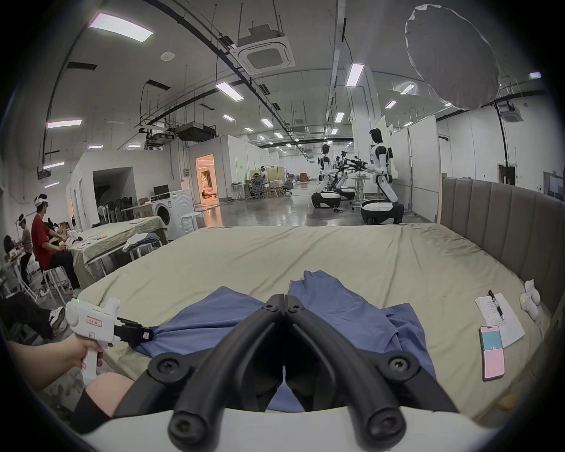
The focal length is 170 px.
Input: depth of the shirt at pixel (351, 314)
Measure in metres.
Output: Somewhere near 0.344 metres.
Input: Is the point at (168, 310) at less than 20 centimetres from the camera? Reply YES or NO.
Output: NO
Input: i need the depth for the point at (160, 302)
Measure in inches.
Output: I'd estimate 16.9 inches.
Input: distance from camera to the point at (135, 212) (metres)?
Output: I'd say 2.538 metres.
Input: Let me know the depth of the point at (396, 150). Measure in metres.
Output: I'd estimate 3.048 metres.
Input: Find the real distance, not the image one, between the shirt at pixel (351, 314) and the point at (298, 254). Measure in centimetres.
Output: I get 41.6 centimetres.
